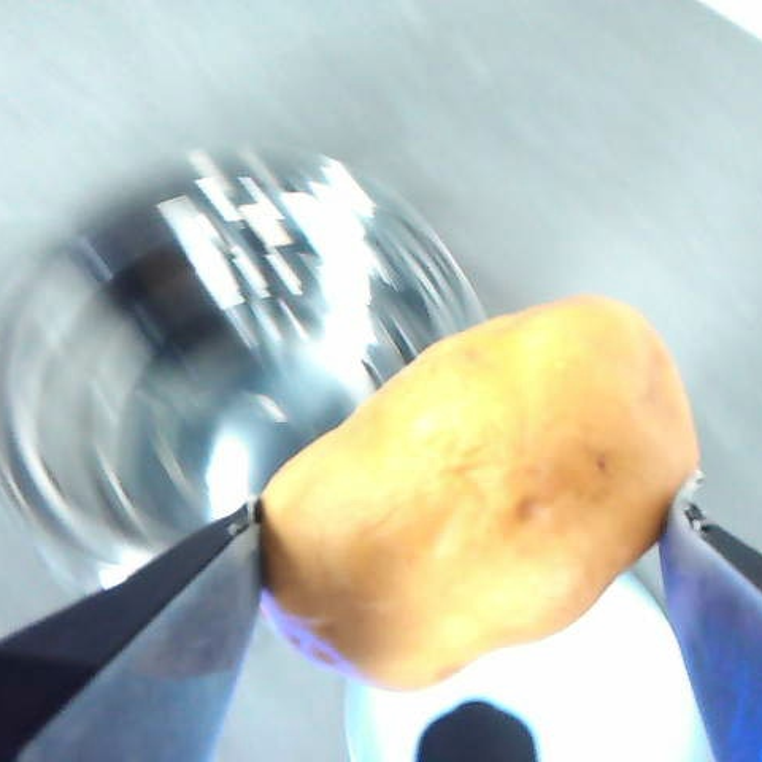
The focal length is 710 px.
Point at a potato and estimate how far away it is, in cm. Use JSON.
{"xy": [472, 508], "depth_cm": 10.7}
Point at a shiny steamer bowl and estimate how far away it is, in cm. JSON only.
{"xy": [221, 321], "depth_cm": 44.3}
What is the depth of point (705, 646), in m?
0.116
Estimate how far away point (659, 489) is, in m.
0.121
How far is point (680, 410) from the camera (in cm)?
13.0
